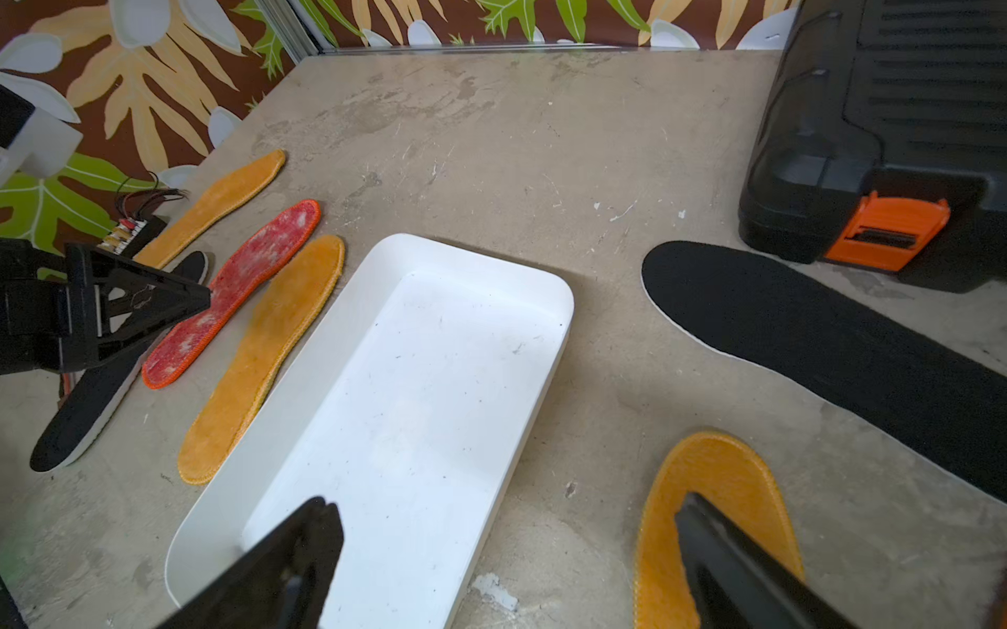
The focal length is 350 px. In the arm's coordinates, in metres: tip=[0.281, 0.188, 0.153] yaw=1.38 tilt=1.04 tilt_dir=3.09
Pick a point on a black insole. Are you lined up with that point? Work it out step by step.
Black insole: at (736, 297)
Going straight down, the gripper lands at: (559, 535)
Gap right in the image ~ 0.135 m
Gap up in the image ~ 0.133 m
Image right, in the arm's axes = (cos(yaw), sin(yaw)) = (cos(1.38), sin(1.38)) = (0.190, 0.982)
Image up, in the arm's axes = (-sin(yaw), cos(yaw)) = (-0.982, 0.190)
Move = gap right * image right + gap up * image up = 0.135 * (0.190, 0.982) + 0.133 * (-0.982, 0.190) = (-0.105, 0.158) m
New position = tip + move = (0.281, 0.188) + (-0.105, 0.158) = (0.176, 0.346) m
Distance to move = sqrt((-0.105)**2 + 0.158**2) = 0.190 m
Lined up (within 0.02 m)? 0.190 >= 0.02, so no
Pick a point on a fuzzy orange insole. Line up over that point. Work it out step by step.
Fuzzy orange insole: at (270, 247)
Going straight down, the gripper lands at: (559, 535)
Gap right in the image ~ -0.303 m
Gap up in the image ~ 0.263 m
Image right, in the arm's axes = (cos(yaw), sin(yaw)) = (cos(1.38), sin(1.38)) = (0.190, 0.982)
Image up, in the arm's axes = (-sin(yaw), cos(yaw)) = (-0.982, 0.190)
Move = gap right * image right + gap up * image up = -0.303 * (0.190, 0.982) + 0.263 * (-0.982, 0.190) = (-0.316, -0.248) m
New position = tip + move = (0.281, 0.188) + (-0.316, -0.248) = (-0.035, -0.060) m
Distance to move = sqrt((-0.316)**2 + (-0.248)**2) = 0.402 m
Lined up already (within 0.02 m)? 0.402 >= 0.02, so no
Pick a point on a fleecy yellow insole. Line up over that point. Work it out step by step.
Fleecy yellow insole: at (299, 291)
Going straight down, the gripper lands at: (559, 535)
Gap right in the image ~ -0.244 m
Gap up in the image ~ 0.198 m
Image right, in the arm's axes = (cos(yaw), sin(yaw)) = (cos(1.38), sin(1.38)) = (0.190, 0.982)
Image up, in the arm's axes = (-sin(yaw), cos(yaw)) = (-0.982, 0.190)
Move = gap right * image right + gap up * image up = -0.244 * (0.190, 0.982) + 0.198 * (-0.982, 0.190) = (-0.241, -0.202) m
New position = tip + move = (0.281, 0.188) + (-0.241, -0.202) = (0.040, -0.014) m
Distance to move = sqrt((-0.241)**2 + (-0.202)**2) = 0.314 m
Lined up already (within 0.02 m)? 0.314 >= 0.02, so no
